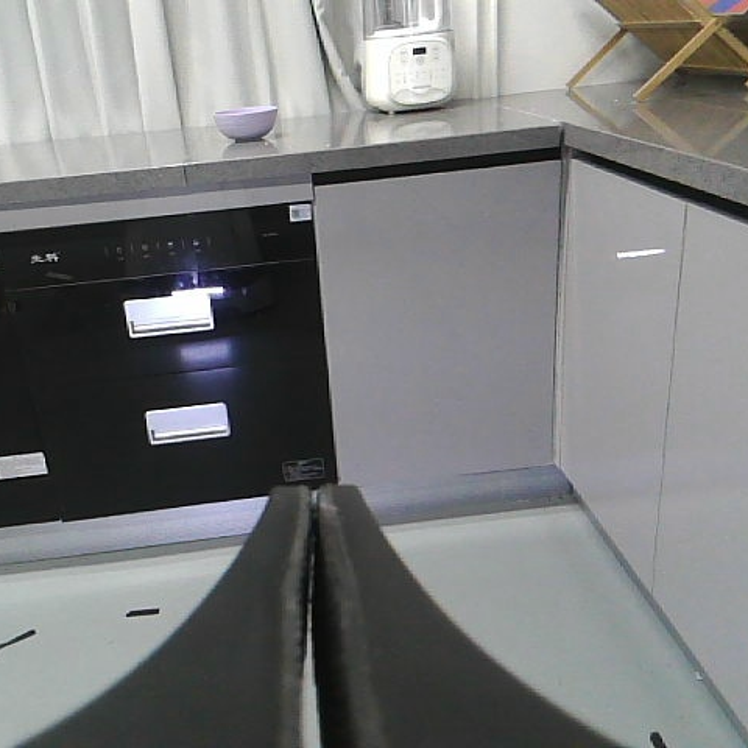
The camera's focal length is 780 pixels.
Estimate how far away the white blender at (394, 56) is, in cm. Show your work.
Physical size ≈ 21.3 cm
Edge pixels: (362, 56), (452, 56)
Apparent size = 452 − 362 = 90 px
Depth = focal length × physical size / apparent size = 780 × 21.3 / 90 = 184.6 cm
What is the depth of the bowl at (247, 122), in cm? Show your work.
Physical size ≈ 11.2 cm
Edge pixels: (218, 126), (273, 120)
Apparent size = √((273 − 218)² + (126 − 120)²) = 55 px
Depth = focal length × physical size / apparent size = 780 × 11.2 / 55 = 158.8 cm
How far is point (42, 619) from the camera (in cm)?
153.6
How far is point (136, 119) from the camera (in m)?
1.958
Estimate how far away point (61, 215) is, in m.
1.398
